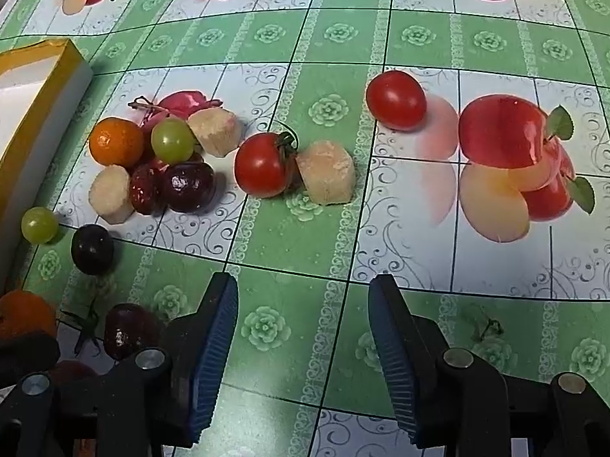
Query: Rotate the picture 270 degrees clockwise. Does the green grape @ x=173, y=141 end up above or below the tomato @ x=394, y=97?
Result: below
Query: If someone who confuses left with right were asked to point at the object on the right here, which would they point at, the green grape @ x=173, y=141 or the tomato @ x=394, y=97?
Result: the green grape
